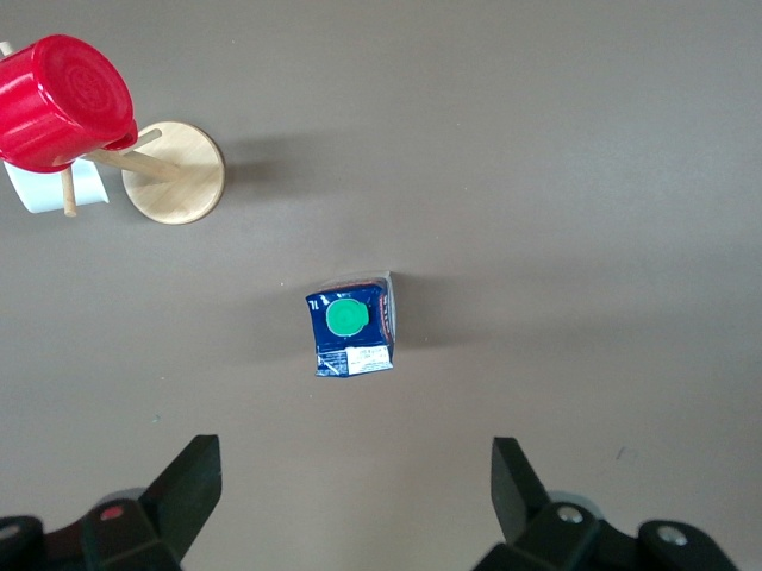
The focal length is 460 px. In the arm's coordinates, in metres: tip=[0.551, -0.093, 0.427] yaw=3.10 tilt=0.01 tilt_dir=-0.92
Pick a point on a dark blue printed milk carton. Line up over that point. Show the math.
Dark blue printed milk carton: pixel (350, 308)
Spot straight below the gripper: (375, 342)
Error right in the picture ≈ -0.020 m
Error up in the picture ≈ 0.029 m
Picture right, in the arm's axes = (cos(yaw), sin(yaw)) = (cos(3.10), sin(3.10)) = (-0.999, 0.042)
Picture up, in the arm's axes = (-sin(yaw), cos(yaw)) = (-0.042, -0.999)
Move = error right × picture right + error up × picture up = -0.020 × (-0.999, 0.042) + 0.029 × (-0.042, -0.999) = (0.019, -0.030) m
Goal = tip + move = (0.551, -0.093) + (0.019, -0.030) = (0.570, -0.123) m
Length of the move = √(0.019² + (-0.030)²) = 0.036 m
Already lined up (within 0.02 m)? 0.036 ≥ 0.02, so no
